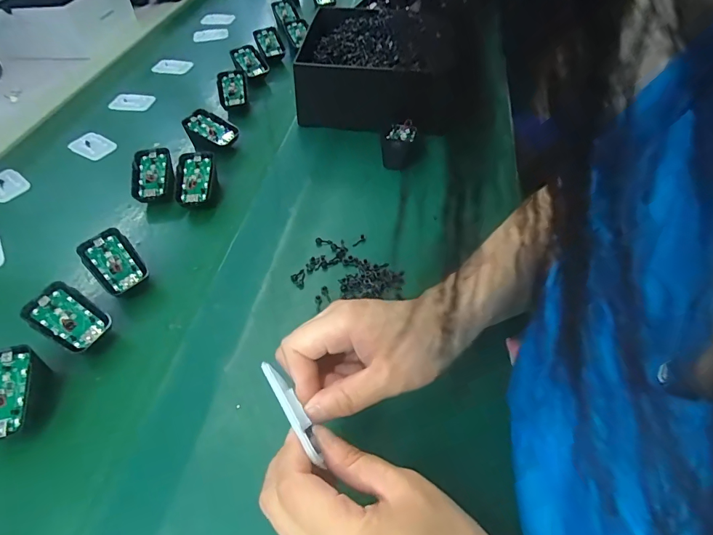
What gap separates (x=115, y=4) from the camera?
0.738 metres

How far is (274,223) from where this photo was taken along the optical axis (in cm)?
45.1

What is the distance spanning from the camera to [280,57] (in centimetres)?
68.2

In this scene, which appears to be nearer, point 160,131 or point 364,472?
point 364,472

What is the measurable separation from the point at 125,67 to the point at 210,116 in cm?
29.0

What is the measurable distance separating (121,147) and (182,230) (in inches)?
7.94

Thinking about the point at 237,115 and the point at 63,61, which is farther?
the point at 63,61

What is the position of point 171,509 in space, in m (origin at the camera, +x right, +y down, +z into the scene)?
(-0.129, 0.167, 0.267)

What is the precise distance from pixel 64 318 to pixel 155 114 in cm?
39.2

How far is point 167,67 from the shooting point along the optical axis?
69.1cm

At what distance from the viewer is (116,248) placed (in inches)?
15.00

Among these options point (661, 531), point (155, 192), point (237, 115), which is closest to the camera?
point (661, 531)

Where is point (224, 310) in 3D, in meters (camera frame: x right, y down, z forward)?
(-0.125, 0.040, 0.369)

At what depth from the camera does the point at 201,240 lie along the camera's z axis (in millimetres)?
432

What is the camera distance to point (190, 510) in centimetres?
26.8

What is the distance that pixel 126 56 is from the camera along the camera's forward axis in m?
0.706

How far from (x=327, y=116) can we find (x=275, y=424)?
402 mm

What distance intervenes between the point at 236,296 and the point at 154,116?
1.291 ft

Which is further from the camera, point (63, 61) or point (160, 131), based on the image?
point (63, 61)

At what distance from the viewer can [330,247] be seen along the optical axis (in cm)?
41.6

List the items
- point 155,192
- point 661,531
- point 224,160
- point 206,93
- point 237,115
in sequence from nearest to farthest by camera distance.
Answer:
point 661,531 → point 155,192 → point 224,160 → point 237,115 → point 206,93

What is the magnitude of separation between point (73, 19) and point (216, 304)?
652 millimetres

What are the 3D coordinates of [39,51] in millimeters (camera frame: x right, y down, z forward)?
(-589, -402, 696)
